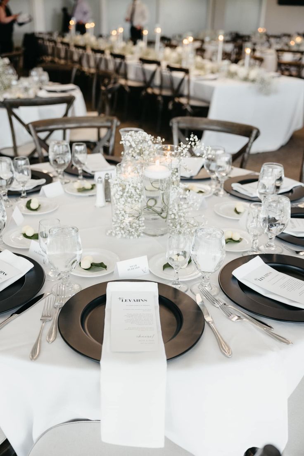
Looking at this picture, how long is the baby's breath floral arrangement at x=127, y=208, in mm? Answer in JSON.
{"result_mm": 165}
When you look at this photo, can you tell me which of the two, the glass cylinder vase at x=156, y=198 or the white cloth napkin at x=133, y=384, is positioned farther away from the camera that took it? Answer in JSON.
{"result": "glass cylinder vase"}
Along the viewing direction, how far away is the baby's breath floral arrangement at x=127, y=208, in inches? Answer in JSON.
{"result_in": 72.4}
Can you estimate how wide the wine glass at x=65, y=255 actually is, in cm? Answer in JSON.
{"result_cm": 8.0}
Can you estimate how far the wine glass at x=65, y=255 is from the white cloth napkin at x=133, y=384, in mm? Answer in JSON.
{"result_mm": 361}
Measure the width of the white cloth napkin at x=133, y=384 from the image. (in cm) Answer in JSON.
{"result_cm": 12.9}
